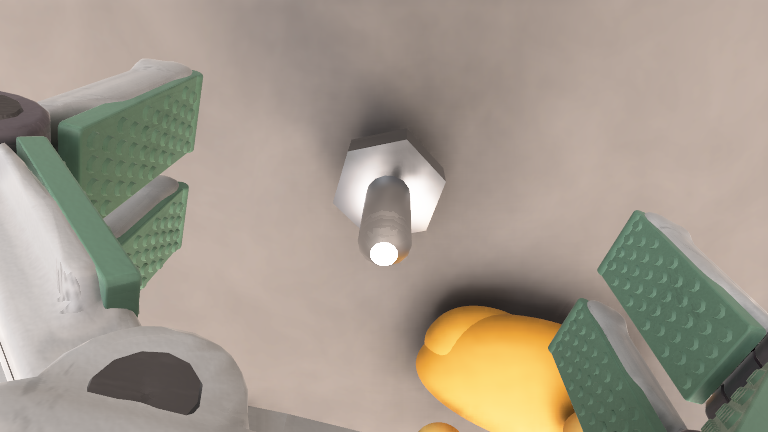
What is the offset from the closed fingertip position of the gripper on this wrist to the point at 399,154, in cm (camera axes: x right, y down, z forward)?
(0.1, -2.4, 3.4)

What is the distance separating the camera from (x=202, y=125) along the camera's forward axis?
0.624 feet

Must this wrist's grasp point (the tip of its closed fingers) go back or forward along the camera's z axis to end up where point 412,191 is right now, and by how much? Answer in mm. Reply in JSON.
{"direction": "forward", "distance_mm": 39}

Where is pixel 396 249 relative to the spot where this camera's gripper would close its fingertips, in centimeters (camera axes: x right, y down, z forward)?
(0.0, 0.6, 0.5)

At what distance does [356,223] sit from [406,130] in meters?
0.039

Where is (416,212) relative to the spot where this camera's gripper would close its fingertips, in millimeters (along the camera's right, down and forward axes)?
(8, -4, 43)

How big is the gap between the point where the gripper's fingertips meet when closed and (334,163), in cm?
7.5

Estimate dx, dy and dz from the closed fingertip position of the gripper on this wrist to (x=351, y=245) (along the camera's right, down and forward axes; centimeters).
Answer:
(-1.9, 1.0, 8.4)

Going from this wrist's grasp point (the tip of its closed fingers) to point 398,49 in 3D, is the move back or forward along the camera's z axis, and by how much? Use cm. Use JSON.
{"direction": "forward", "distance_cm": 4.5}

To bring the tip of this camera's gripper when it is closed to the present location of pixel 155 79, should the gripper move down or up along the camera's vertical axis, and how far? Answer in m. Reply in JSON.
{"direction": "up", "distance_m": 0.031}

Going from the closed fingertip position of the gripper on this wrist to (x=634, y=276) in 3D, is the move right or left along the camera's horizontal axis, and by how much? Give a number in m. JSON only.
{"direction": "right", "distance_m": 0.057}

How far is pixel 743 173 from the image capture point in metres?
0.191

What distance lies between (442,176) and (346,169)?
0.113 ft

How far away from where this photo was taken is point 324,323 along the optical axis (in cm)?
23.5

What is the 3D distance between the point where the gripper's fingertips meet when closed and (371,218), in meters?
0.013

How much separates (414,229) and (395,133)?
36mm

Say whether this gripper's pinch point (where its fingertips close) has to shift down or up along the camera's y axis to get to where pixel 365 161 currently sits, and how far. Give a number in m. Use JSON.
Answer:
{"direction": "up", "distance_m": 0.022}

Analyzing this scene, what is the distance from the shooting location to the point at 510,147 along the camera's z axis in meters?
0.189

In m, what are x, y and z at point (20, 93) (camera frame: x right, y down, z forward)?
(-0.143, -0.048, 0.187)

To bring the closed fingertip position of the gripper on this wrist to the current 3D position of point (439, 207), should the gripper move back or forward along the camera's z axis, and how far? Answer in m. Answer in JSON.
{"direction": "forward", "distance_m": 0.074}
